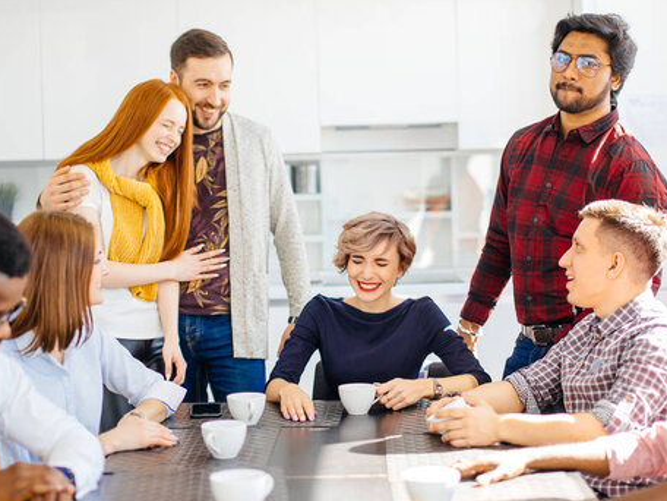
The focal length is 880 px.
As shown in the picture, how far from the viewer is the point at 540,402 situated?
1.96m

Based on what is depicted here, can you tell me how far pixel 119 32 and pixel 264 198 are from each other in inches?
76.0

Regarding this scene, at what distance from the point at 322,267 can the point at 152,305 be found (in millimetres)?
2420

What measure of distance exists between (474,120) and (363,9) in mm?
745

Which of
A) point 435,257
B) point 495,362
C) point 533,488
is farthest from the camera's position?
point 435,257

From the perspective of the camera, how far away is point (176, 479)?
1.41 meters

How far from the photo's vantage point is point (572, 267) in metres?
1.86

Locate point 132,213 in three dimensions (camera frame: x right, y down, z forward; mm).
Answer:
(-522, -97, 2310)

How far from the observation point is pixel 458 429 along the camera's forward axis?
1.58m

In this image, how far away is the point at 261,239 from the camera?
106 inches

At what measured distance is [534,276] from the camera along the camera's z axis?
7.86 ft

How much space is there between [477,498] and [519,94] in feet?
10.4

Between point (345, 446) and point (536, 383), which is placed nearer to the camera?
point (345, 446)

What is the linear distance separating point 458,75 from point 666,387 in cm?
280

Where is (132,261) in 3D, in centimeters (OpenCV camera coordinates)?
(-53, 3, 234)

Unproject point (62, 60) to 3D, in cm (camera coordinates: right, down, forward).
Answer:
(-129, -90, 427)

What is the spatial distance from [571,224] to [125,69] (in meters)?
2.63

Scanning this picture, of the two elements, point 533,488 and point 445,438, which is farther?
point 445,438

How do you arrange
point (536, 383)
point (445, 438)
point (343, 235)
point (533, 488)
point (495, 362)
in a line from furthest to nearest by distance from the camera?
point (495, 362) → point (343, 235) → point (536, 383) → point (445, 438) → point (533, 488)

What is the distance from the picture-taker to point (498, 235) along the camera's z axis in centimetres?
265

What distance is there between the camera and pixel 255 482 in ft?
3.87

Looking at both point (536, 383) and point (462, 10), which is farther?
point (462, 10)

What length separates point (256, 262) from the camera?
265 centimetres
